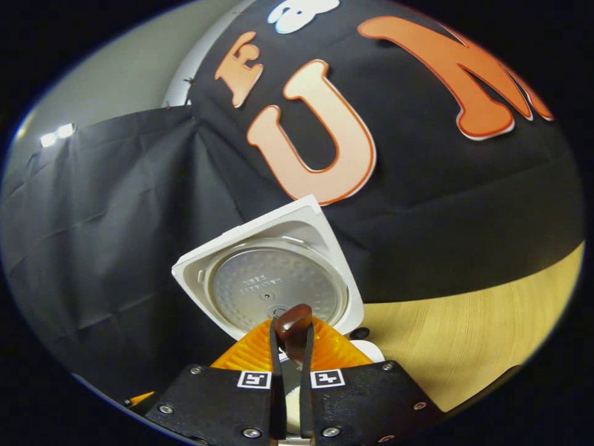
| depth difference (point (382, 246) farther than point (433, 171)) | 0.128 m |
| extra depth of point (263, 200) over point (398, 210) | 0.256 m |
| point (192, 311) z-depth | 0.626 m |
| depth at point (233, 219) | 0.738 m |
